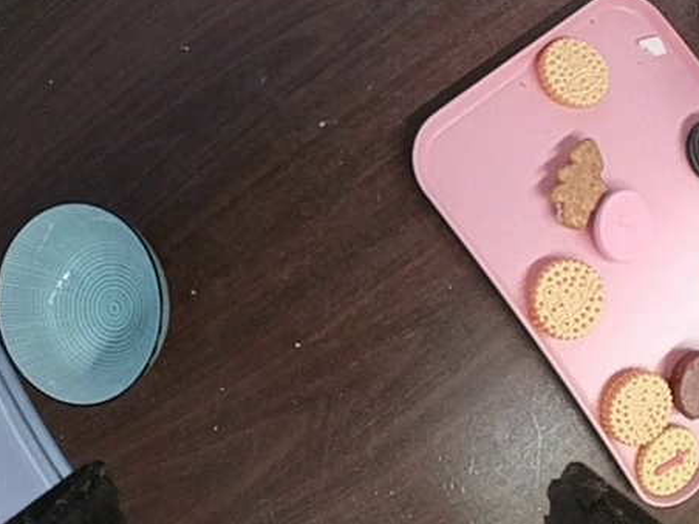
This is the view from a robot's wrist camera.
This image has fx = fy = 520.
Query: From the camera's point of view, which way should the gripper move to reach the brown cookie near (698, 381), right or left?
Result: Right
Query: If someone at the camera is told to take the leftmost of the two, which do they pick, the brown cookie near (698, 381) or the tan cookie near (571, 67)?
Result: The tan cookie
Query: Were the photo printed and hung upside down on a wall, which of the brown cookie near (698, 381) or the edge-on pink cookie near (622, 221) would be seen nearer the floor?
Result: The edge-on pink cookie
